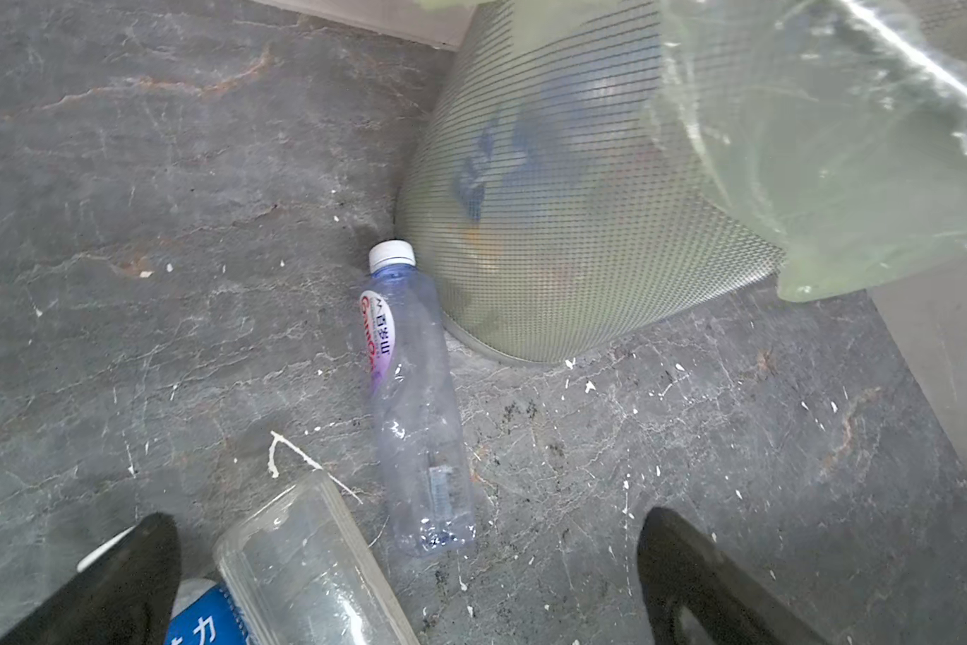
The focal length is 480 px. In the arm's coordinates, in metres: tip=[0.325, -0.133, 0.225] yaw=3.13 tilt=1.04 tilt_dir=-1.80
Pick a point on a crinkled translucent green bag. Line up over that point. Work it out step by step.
Crinkled translucent green bag: at (834, 92)
Going straight down, the gripper lands at: (296, 565)
Error right in the image: about 0.110 m
Error up in the image: about 0.104 m
Image right, in the arm's axes = (cos(yaw), sin(yaw)) = (cos(3.13), sin(3.13)) = (-1.000, 0.012)
Image up, in the arm's axes = (-sin(yaw), cos(yaw)) = (-0.012, -1.000)
Move = error right * image right + error up * image up = 0.110 * (-1.000, 0.012) + 0.104 * (-0.012, -1.000) = (-0.111, -0.103) m
Target = tip + move = (0.325, -0.133) + (-0.111, -0.103) = (0.214, -0.236) m
Distance to move = sqrt((-0.111)^2 + (-0.103)^2) = 0.151 m
Lined up before the move (within 0.02 m)? 0.151 >= 0.02, so no
